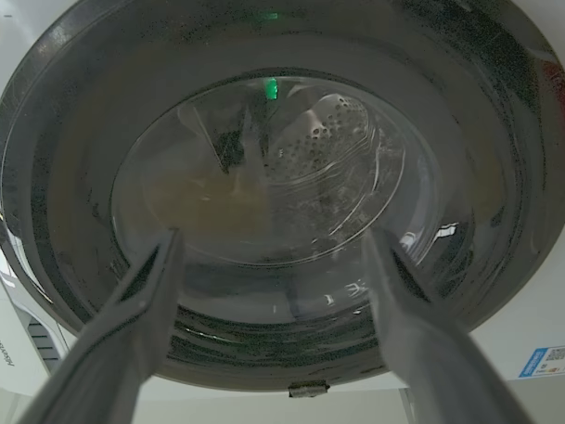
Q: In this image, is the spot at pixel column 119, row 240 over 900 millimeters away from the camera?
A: No.
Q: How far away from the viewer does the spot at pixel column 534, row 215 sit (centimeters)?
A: 42.1 centimeters.
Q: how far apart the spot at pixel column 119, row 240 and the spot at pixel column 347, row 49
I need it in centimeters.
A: 26.7 centimeters.
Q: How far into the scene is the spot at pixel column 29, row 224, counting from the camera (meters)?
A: 0.382 meters.
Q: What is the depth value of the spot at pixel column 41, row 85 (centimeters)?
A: 30.7 centimeters.
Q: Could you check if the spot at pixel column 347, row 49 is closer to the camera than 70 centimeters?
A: Yes.
